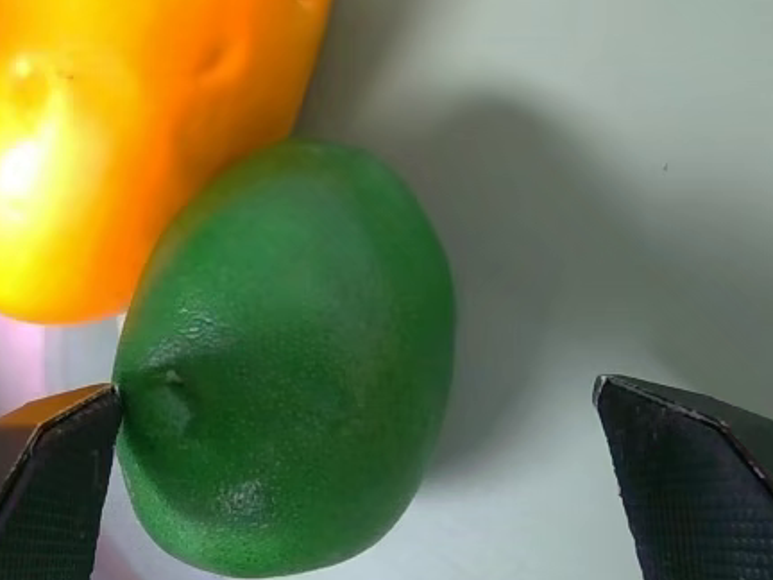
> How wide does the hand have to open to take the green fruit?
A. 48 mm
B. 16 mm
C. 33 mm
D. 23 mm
A
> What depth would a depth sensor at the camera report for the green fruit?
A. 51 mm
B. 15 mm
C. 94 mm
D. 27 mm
C
